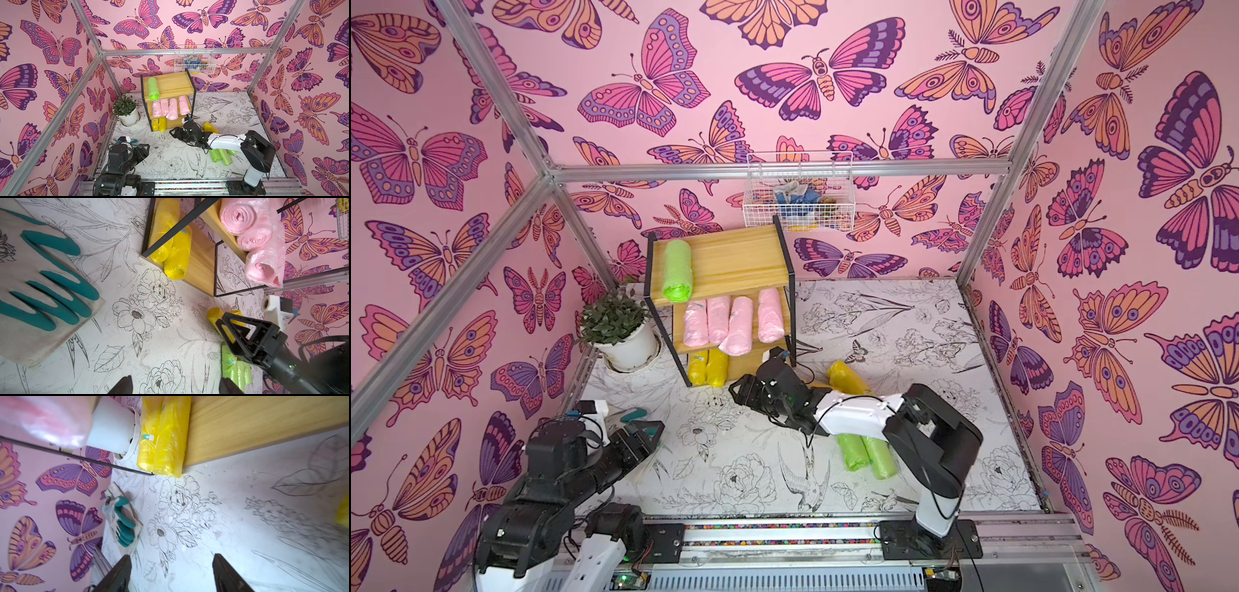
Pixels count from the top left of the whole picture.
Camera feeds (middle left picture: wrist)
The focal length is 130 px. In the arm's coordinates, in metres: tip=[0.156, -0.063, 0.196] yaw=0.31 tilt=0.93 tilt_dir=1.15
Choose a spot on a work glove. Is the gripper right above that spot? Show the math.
Work glove: pixel (46, 287)
Where the gripper would land: (106, 355)
Offset right in the picture ≈ -0.086 m
Offset up in the picture ≈ 0.092 m
Picture right, in the arm's axes = (cos(yaw), sin(yaw)) = (cos(0.31), sin(0.31)) = (0.952, 0.305)
Picture up, in the arm's axes = (-sin(yaw), cos(yaw)) = (-0.305, 0.952)
Move = offset right × picture right + offset up × picture up = -0.086 × (0.952, 0.305) + 0.092 × (-0.305, 0.952) = (-0.110, 0.061) m
Goal = tip + move = (0.156, -0.063) + (-0.110, 0.061) = (0.046, -0.002) m
Distance to move = √((-0.110)² + 0.061²) = 0.126 m
Lined up (within 0.02 m)? 0.126 ≥ 0.02, so no
